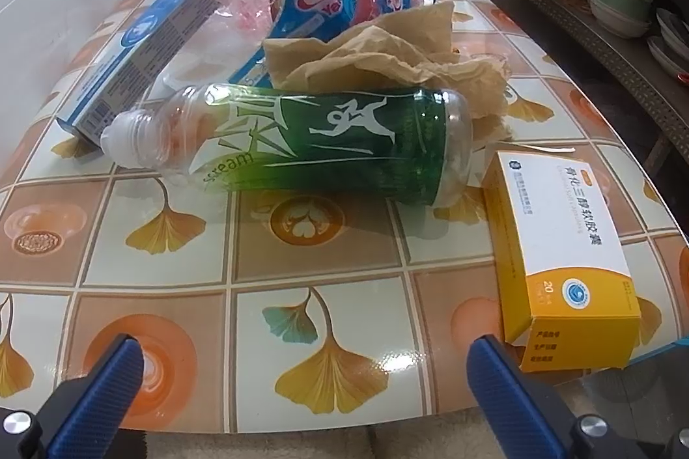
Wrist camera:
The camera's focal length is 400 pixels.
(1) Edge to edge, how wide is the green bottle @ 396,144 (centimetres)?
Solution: Close to 5.6cm.
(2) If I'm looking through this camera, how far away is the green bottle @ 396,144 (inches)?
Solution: 8.0in, roughly.
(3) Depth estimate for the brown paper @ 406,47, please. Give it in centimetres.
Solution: Roughly 22.2cm.
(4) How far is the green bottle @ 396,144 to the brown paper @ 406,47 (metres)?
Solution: Around 0.071m.
